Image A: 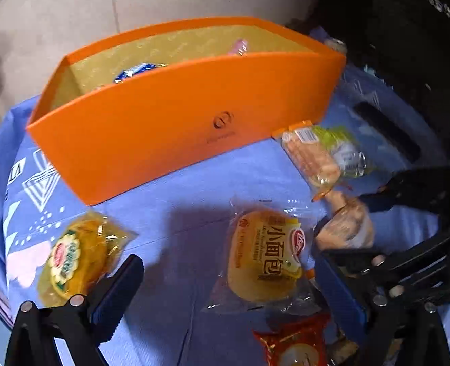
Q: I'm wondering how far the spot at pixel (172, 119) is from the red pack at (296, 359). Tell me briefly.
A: Roughly 20.9 cm.
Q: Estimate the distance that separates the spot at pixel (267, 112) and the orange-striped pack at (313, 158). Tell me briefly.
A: About 7.1 cm.
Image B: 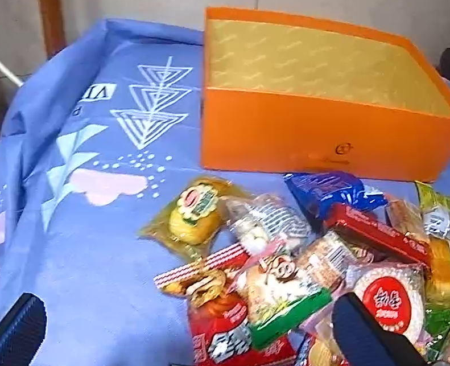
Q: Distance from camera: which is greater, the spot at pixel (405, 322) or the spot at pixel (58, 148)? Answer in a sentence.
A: The spot at pixel (58, 148) is further.
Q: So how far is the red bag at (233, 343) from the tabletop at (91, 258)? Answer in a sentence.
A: I'd say 16.5 cm.
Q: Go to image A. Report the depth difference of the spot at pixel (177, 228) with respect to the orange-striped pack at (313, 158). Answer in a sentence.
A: My estimate is -3.1 cm.
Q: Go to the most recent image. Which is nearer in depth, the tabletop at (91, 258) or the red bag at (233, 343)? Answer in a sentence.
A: The red bag is nearer.
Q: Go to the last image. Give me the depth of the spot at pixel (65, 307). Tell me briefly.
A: 28.7 cm or so.
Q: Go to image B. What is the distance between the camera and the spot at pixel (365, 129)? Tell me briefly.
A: Close to 36.1 cm.
